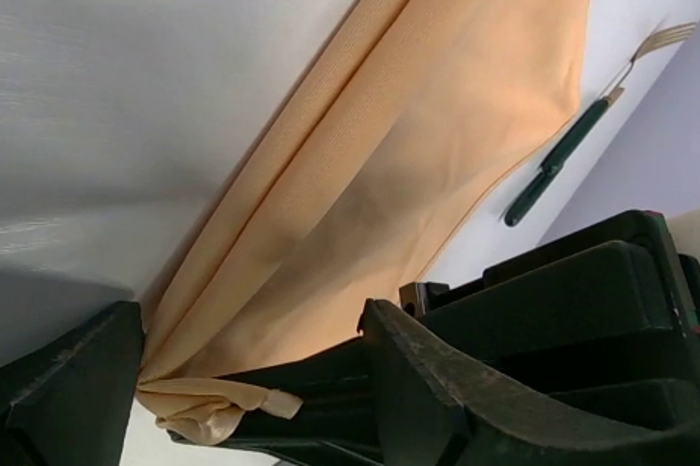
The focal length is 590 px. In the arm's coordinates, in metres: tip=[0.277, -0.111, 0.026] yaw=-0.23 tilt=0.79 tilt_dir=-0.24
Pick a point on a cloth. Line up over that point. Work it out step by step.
Cloth: at (445, 79)
Where the gripper would land: (216, 278)
Offset right in the image ≈ 0.113 m
Offset up in the image ≈ 0.001 m
Image right, in the arm's axes = (cos(yaw), sin(yaw)) = (cos(-0.23), sin(-0.23)) = (0.974, -0.228)
Image up, in the arm's axes = (-sin(yaw), cos(yaw)) = (0.228, 0.974)
Move = offset right × image right + offset up × image up = 0.113 × (0.974, -0.228) + 0.001 × (0.228, 0.974) = (0.110, -0.025) m
Goal = tip + move = (0.277, -0.111) + (0.110, -0.025) = (0.387, -0.136) m
Distance to move = √(0.110² + (-0.025)²) = 0.113 m
Lined up before moving (within 0.02 m)? 0.113 ≥ 0.02, so no
